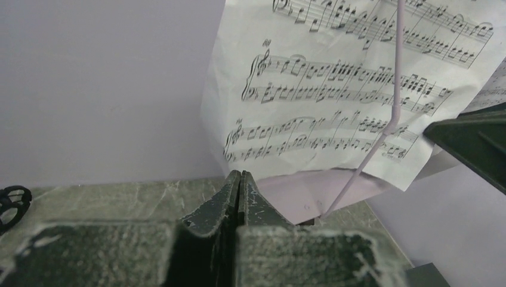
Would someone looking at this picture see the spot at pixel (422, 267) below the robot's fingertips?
yes
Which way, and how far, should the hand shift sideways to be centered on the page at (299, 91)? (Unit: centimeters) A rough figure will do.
right 3 cm
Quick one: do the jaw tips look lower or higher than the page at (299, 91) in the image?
lower
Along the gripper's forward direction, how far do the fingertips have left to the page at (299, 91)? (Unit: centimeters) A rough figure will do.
~4 cm
